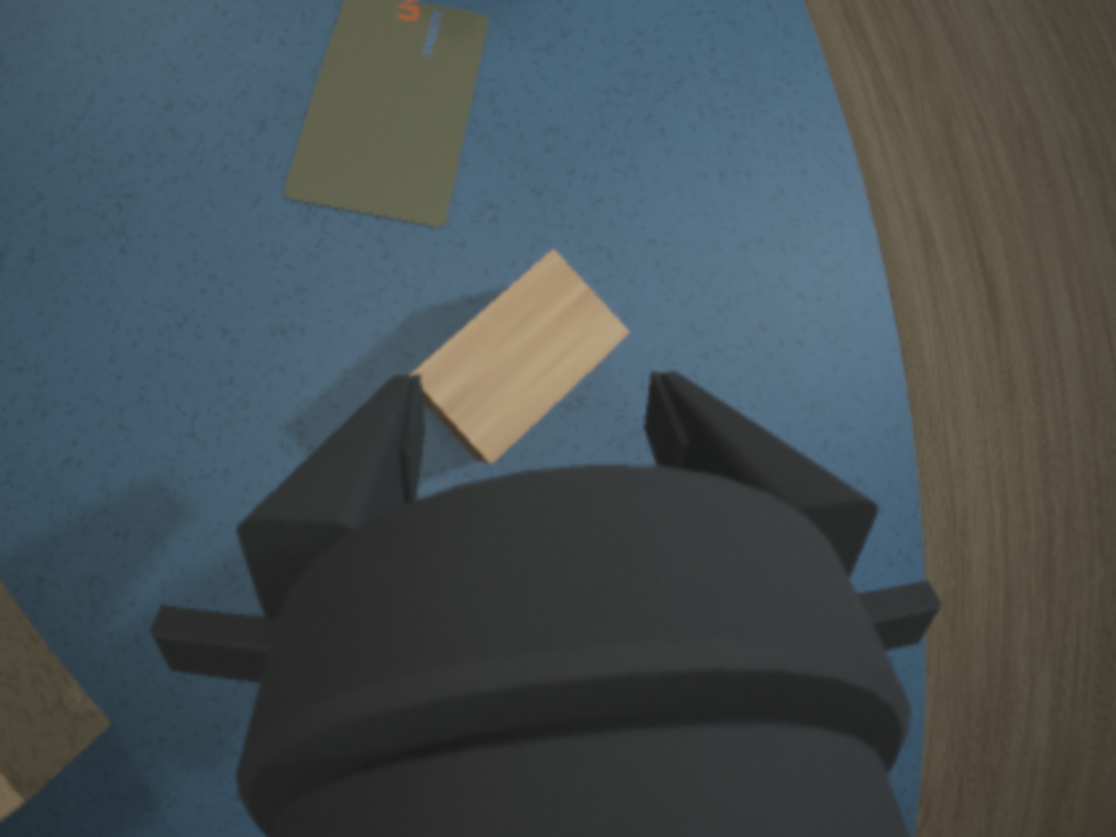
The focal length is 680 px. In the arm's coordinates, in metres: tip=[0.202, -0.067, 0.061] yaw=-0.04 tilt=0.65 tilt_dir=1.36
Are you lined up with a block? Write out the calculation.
Block: at (518, 358)
Spot straight below the gripper: (512, 410)
Offset right in the image ≈ 0.001 m
Offset up in the image ≈ 0.013 m
Image right, in the arm's axes = (cos(yaw), sin(yaw)) = (cos(-0.04), sin(-0.04)) = (0.999, -0.040)
Image up, in the arm's axes = (-sin(yaw), cos(yaw)) = (0.040, 0.999)
Move = offset right * image right + offset up * image up = 0.001 * (0.999, -0.040) + 0.013 * (0.040, 0.999) = (0.002, 0.013) m
New position = tip + move = (0.202, -0.067) + (0.002, 0.013) = (0.204, -0.054) m
Distance to move = sqrt(0.002^2 + 0.013^2) = 0.013 m
Lined up (within 0.02 m)? 0.013 < 0.02, so yes
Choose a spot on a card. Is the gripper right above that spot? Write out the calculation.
Card: at (389, 108)
Spot straight below the gripper: (512, 410)
Offset right in the image ≈ -0.034 m
Offset up in the image ≈ 0.103 m
Image right, in the arm's axes = (cos(yaw), sin(yaw)) = (cos(-0.04), sin(-0.04)) = (0.999, -0.040)
Image up, in the arm's axes = (-sin(yaw), cos(yaw)) = (0.040, 0.999)
Move = offset right * image right + offset up * image up = -0.034 * (0.999, -0.040) + 0.103 * (0.040, 0.999) = (-0.030, 0.104) m
New position = tip + move = (0.202, -0.067) + (-0.030, 0.104) = (0.172, 0.037) m
Distance to move = sqrt((-0.030)^2 + 0.104^2) = 0.108 m
Lined up (within 0.02 m)? 0.108 >= 0.02, so no
